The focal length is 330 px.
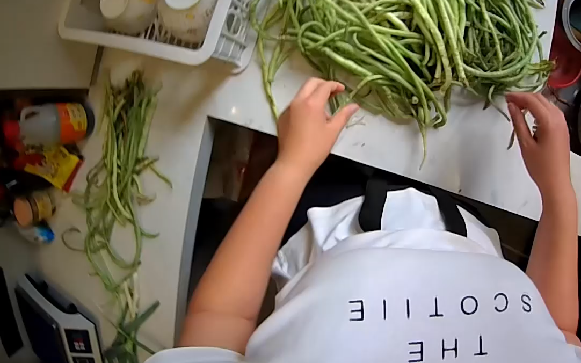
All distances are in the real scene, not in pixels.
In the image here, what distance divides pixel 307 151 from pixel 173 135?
1.020ft

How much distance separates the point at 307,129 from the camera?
0.400 meters

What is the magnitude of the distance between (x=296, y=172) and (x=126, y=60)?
45.5 cm

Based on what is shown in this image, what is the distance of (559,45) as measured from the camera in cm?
56.5

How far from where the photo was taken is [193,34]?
45.8cm

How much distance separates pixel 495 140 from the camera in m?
0.476

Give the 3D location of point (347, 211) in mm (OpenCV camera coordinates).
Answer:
(79, 43, 454)

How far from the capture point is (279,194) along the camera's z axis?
1.309 feet

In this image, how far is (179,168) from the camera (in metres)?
0.606

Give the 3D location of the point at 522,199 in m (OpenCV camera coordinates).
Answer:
(0.415, 0.038, 0.485)

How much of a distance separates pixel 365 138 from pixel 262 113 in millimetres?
179

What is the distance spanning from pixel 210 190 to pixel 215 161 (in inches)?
3.93

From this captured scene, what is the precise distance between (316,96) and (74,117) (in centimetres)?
50.2

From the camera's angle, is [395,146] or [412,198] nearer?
[412,198]

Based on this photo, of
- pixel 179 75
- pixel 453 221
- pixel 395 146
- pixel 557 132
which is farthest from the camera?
pixel 179 75

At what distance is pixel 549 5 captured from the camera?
38.8 cm

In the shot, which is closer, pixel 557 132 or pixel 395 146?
pixel 557 132

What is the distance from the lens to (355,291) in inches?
9.23

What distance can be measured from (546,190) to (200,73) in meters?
0.569

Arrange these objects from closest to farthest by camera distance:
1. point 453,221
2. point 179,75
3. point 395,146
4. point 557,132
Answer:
point 557,132, point 453,221, point 395,146, point 179,75

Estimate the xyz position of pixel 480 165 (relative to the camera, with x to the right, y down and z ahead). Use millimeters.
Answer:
(319, -24, 488)

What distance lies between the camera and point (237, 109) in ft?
1.824
